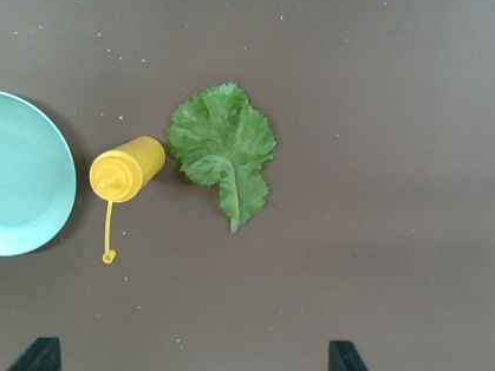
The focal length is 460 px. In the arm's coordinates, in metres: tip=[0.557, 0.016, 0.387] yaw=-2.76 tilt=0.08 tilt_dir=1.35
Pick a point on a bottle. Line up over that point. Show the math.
Bottle: pixel (125, 170)
Where the gripper would land: (231, 176)
Error right in the image: about -0.087 m
Error up in the image: about 0.028 m
Image right, in the arm's axes = (cos(yaw), sin(yaw)) = (cos(-2.76), sin(-2.76)) = (-0.928, -0.372)
Image up, in the arm's axes = (-sin(yaw), cos(yaw)) = (0.372, -0.928)
Move = error right * image right + error up * image up = -0.087 * (-0.928, -0.372) + 0.028 * (0.372, -0.928) = (0.091, 0.006) m
New position = tip + move = (0.557, 0.016) + (0.091, 0.006) = (0.648, 0.022) m
Distance to move = sqrt(0.091^2 + 0.006^2) = 0.091 m
Lined up to begin with (within 0.02 m)? 0.091 >= 0.02, so no
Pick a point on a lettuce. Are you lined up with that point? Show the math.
Lettuce: pixel (226, 149)
Where the gripper would land: (231, 176)
Error right in the image: about -0.005 m
Error up in the image: about 0.030 m
Image right, in the arm's axes = (cos(yaw), sin(yaw)) = (cos(-2.76), sin(-2.76)) = (-0.928, -0.372)
Image up, in the arm's axes = (-sin(yaw), cos(yaw)) = (0.372, -0.928)
Move = error right * image right + error up * image up = -0.005 * (-0.928, -0.372) + 0.030 * (0.372, -0.928) = (0.016, -0.026) m
New position = tip + move = (0.557, 0.016) + (0.016, -0.026) = (0.573, -0.010) m
Distance to move = sqrt(0.016^2 + (-0.026)^2) = 0.031 m
Lined up (within 0.02 m)? 0.031 >= 0.02, so no
